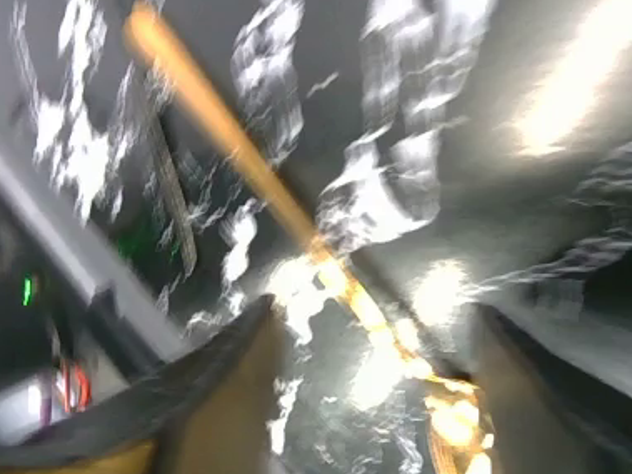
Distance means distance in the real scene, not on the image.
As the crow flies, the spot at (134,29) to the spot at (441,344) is 14.6 centimeters.
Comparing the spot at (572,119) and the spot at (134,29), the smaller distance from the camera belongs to the spot at (572,119).
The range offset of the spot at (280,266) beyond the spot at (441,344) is 4.0 centimeters.
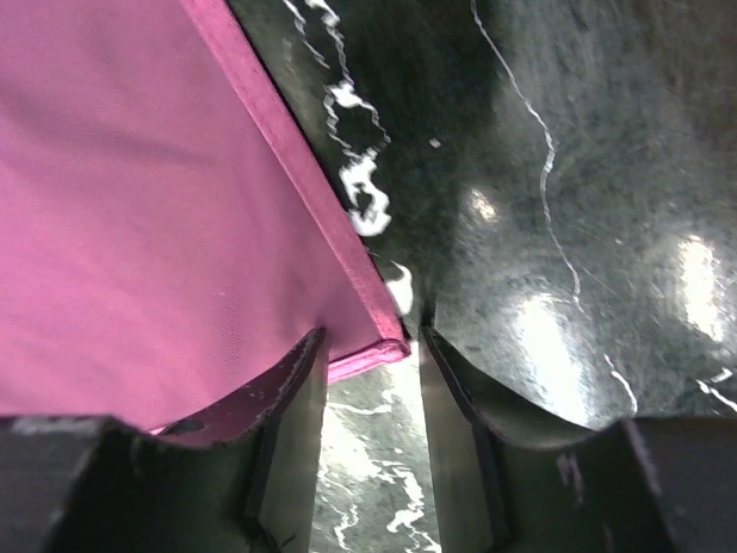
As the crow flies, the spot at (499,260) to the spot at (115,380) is 13.9 centimeters.
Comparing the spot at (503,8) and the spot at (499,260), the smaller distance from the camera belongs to the spot at (503,8).
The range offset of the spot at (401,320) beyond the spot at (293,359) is 3.2 centimeters.
